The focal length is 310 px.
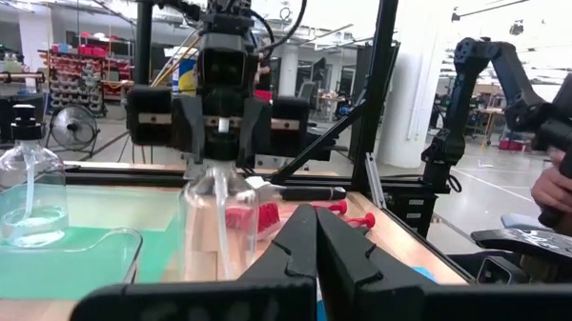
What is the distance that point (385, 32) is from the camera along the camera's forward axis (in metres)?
0.659

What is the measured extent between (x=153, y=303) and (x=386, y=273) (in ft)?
0.143

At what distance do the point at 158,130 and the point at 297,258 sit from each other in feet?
0.930

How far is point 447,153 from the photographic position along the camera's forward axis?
2.697 ft

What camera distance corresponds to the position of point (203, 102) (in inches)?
11.12

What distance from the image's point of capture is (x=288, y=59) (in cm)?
414.9

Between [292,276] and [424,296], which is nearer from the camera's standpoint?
[424,296]

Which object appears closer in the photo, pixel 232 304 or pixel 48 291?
pixel 232 304

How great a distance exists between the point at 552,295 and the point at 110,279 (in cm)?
39.0

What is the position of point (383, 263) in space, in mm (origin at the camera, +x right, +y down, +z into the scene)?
(21, 22, 65)

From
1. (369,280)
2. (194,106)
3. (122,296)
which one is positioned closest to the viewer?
(122,296)

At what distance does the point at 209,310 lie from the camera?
0.117 feet

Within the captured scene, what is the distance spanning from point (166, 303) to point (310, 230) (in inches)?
2.06

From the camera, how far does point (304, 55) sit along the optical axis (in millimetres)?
4154

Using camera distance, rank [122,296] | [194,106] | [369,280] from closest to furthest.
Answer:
1. [122,296]
2. [369,280]
3. [194,106]

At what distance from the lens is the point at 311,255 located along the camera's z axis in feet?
0.227

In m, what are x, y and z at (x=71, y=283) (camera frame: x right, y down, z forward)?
(-0.227, 0.130, 0.322)

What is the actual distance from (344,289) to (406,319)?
29 millimetres

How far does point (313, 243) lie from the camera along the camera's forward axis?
75 mm

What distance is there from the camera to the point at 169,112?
1.010 ft

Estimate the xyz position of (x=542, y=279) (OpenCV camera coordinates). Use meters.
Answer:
(0.378, 0.176, 0.442)

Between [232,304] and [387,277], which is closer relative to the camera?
[232,304]

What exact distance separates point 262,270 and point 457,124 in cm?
86.2
